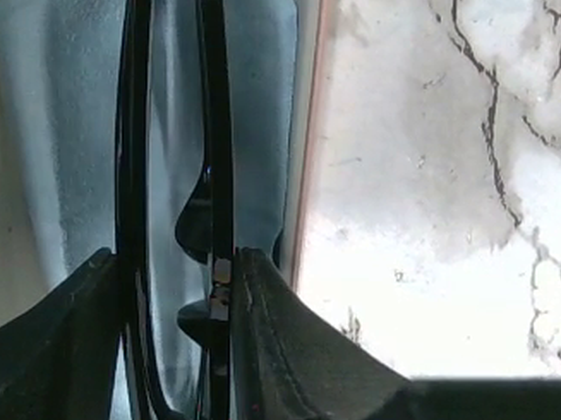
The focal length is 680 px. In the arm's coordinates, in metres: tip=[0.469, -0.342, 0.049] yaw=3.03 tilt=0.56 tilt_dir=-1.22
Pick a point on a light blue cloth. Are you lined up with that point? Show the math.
Light blue cloth: at (57, 7)
Spot straight below the gripper: (177, 263)
Gap right in the picture ≈ -0.026 m
Gap up in the picture ≈ 0.054 m
Picture right, in the arm's axes = (cos(yaw), sin(yaw)) = (cos(3.03), sin(3.03)) = (-0.994, 0.111)
Picture up, in the arm's axes = (-sin(yaw), cos(yaw)) = (-0.111, -0.994)
Move = gap right × picture right + gap up × picture up = -0.026 × (-0.994, 0.111) + 0.054 × (-0.111, -0.994) = (0.020, -0.057) m
Goal = tip + move = (0.469, -0.342) + (0.020, -0.057) = (0.489, -0.399) m
Distance to move = √(0.020² + (-0.057)²) = 0.060 m
Lined up (within 0.02 m)? 0.060 ≥ 0.02, so no
